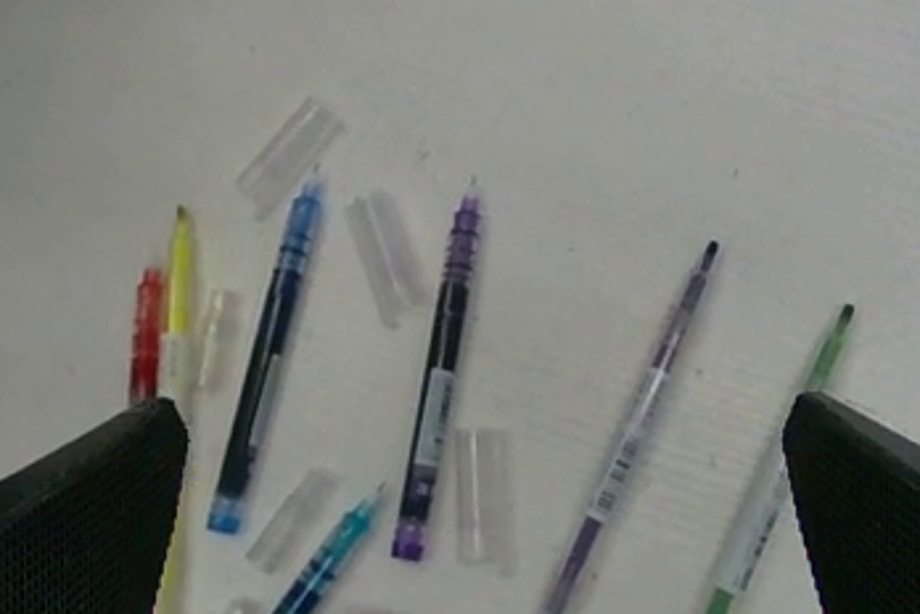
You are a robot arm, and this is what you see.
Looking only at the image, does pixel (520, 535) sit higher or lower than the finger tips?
Lower
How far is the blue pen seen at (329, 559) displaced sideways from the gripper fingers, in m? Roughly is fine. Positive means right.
-0.05
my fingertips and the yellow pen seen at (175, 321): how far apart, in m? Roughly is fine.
0.22
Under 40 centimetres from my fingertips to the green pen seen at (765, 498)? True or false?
True
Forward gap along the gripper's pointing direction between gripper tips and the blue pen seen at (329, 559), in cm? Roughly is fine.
5
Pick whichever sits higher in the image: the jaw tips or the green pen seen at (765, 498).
The jaw tips
